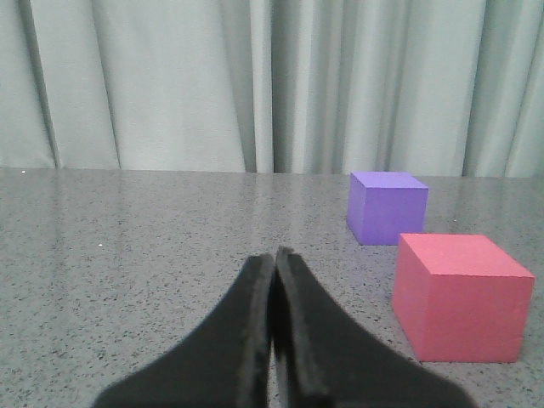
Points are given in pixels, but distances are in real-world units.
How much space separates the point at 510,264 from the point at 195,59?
1.653ft

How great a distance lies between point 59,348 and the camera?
0.256 metres

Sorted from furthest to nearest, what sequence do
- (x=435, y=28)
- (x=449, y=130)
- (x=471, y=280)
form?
1. (x=449, y=130)
2. (x=435, y=28)
3. (x=471, y=280)

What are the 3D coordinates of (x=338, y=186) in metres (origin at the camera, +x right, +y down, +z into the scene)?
(0.096, 0.002, 0.606)

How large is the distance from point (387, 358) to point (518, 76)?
69.4cm

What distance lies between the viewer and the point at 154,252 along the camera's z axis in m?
0.382

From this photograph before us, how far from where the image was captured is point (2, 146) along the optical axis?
0.646 metres

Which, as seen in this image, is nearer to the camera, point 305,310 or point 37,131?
point 305,310

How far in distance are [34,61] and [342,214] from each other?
1.649 feet

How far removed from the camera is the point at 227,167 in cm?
66.7

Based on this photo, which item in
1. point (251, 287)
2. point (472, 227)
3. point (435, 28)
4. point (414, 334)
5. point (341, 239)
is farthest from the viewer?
point (435, 28)

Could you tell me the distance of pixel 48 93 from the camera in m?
0.620

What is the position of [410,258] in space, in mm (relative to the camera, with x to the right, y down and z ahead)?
(89, 48, 270)

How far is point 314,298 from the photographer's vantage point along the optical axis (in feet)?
0.297

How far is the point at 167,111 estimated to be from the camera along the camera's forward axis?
2.101 ft

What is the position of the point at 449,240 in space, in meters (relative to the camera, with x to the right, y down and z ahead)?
(0.119, 0.038, 0.282)

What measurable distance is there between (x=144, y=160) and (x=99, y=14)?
219mm

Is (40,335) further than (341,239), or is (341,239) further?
(341,239)

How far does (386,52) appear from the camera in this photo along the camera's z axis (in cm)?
62.9

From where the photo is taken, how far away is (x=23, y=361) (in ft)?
0.801

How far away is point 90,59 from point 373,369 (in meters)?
0.646

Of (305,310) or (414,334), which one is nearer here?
(305,310)

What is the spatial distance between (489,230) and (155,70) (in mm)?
493
